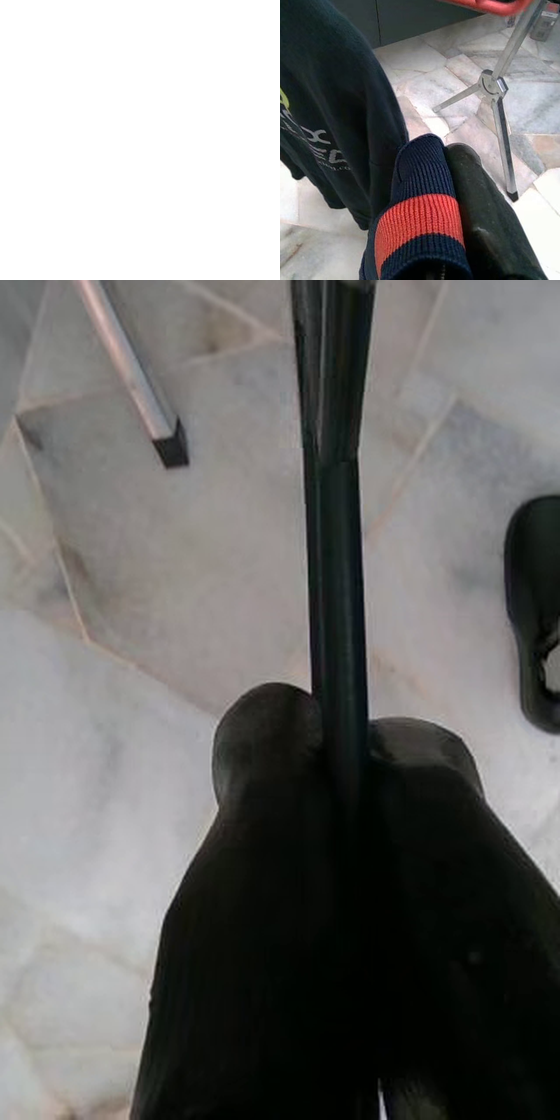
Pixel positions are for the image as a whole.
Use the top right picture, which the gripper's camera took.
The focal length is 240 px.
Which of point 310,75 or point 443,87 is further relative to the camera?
point 443,87

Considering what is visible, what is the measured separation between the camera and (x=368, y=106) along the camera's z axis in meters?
0.117

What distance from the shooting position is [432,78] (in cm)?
108.1

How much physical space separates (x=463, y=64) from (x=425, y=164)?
45.61 inches

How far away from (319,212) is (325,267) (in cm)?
16.0

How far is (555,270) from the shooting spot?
0.683 m

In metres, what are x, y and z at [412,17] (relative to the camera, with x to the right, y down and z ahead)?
(-0.026, -0.424, 0.816)

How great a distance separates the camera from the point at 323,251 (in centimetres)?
66.6

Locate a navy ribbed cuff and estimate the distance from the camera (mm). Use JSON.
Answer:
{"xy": [417, 221], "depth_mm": 57}

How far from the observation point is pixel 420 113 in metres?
0.961

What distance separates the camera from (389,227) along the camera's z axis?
59mm

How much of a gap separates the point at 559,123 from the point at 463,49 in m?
0.567

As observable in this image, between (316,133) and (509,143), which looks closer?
(316,133)

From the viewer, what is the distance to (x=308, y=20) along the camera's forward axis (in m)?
0.104

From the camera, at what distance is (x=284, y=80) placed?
0.153 m

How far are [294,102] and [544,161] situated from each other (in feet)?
2.910

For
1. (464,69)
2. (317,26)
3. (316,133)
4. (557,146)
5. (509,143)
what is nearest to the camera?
(317,26)

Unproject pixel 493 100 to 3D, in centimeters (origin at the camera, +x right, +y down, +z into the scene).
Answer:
(19.1, -10.2, 62.9)
